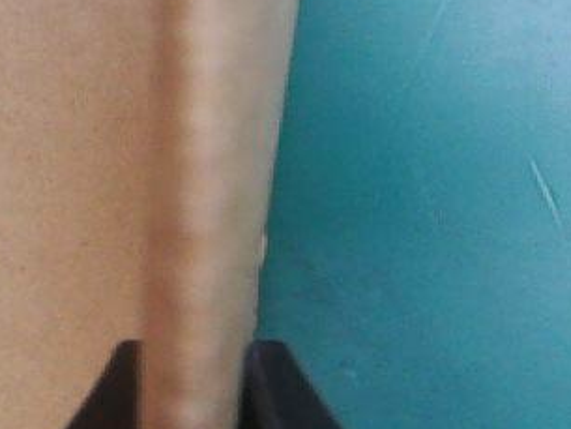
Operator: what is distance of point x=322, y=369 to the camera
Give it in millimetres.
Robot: 172 millimetres
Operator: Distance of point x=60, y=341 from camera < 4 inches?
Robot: no
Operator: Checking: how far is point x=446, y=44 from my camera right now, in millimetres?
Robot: 151 millimetres
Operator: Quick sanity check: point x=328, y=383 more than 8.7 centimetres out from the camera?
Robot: yes
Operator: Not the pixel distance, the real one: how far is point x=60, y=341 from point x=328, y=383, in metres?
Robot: 0.05 metres
